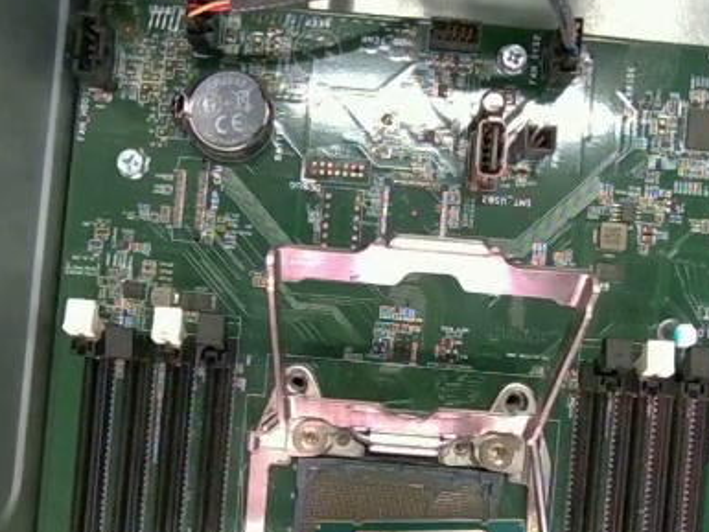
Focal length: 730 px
proximity winner the cpu cover seen at (430, 262) vs pixel (100, 483): The cpu cover seen at (430, 262)
sensor-to-pixel (621, 383) distance: 17.0 cm
distance camera to pixel (684, 450): 17.5 cm
pixel (216, 157) camera range: 18.7 cm
distance from camera to pixel (697, 490): 17.4 cm
depth at pixel (616, 267): 18.5 cm
